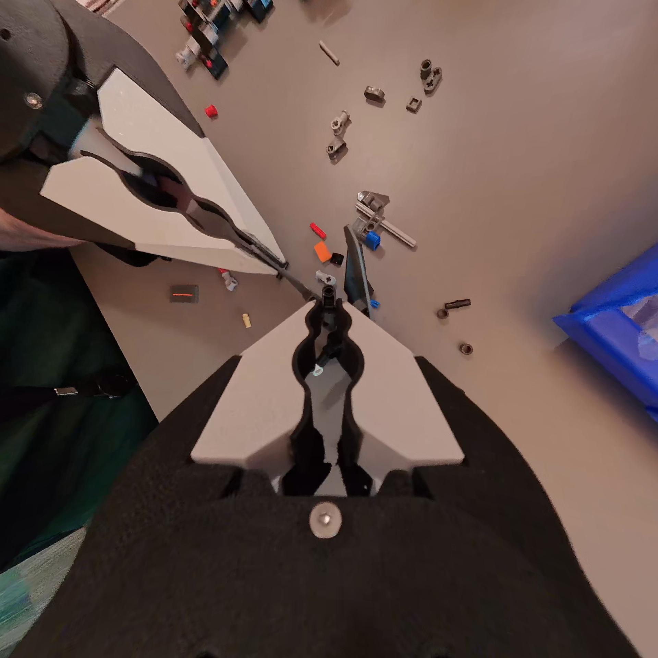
**Question:** Range to the spot at (x=184, y=325)? Give it in cm. Roughly is fine.
**Answer:** 27 centimetres

**Question:** Checking: how far is the spot at (x=226, y=123) from the spot at (x=483, y=135)? Give it in cm. Roughly is fine.
**Answer:** 21 centimetres

**Question:** Please report the distance between the lens and the spot at (x=551, y=129). Give it in cm. Roughly is fine.
**Answer:** 17 centimetres

**Question:** How much further away from here is the spot at (x=281, y=487) than the spot at (x=483, y=135)? Give it in cm. Roughly is fine.
**Answer:** 4 centimetres

**Question:** How far would I have to move to get from the spot at (x=538, y=396) to the spot at (x=281, y=487) in a straight line? Give it in cm. Roughly is fine.
**Answer:** 20 centimetres

